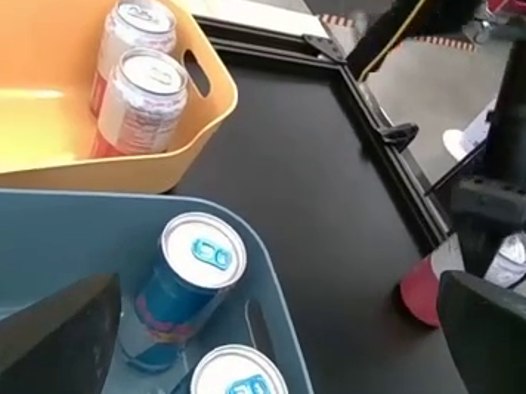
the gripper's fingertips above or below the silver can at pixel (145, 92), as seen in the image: Below.
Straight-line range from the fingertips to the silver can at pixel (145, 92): 29.4 centimeters.
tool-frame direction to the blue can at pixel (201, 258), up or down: Down.
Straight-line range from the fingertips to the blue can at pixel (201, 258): 17.1 centimeters.
